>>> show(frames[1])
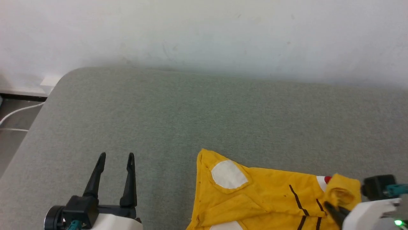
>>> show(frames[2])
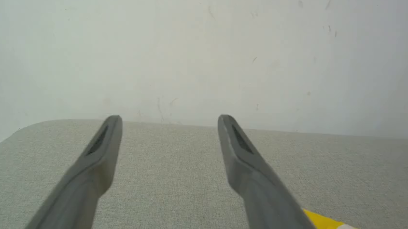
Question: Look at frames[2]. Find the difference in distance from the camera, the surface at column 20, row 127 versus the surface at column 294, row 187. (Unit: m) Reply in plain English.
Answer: Compared with the surface at column 294, row 187, the surface at column 20, row 127 is farther from the lens by 0.337 metres.

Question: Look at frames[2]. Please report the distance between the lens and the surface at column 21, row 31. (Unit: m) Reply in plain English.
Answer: From the lens, the surface at column 21, row 31 is about 0.525 metres away.

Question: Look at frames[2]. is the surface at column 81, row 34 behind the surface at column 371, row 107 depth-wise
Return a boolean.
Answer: False

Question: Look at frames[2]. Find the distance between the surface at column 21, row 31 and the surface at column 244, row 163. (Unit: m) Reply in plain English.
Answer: The vector from the surface at column 21, row 31 to the surface at column 244, row 163 has a length of 0.684 metres.

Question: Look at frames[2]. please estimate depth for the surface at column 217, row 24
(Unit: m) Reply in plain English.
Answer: The camera sees the surface at column 217, row 24 at a depth of 0.543 metres.

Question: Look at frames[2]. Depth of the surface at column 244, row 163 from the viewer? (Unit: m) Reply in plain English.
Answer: The distance between the lens and the surface at column 244, row 163 is 0.080 metres.

